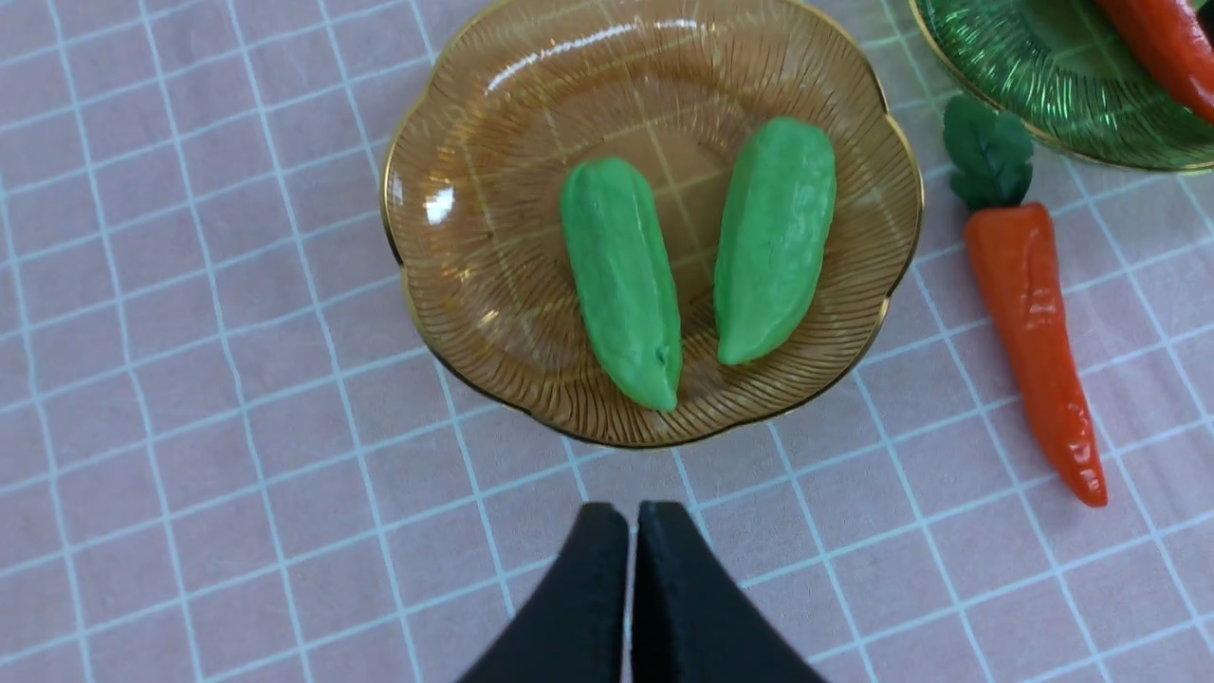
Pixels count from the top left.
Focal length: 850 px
| line length the loose carrot seen at (1030, 323) to the amber plate seen at (428, 284) | 27.3cm |
| distance camera to the amber plate | 40.3cm |
| the loose carrot size along longest axis | 18.0cm |
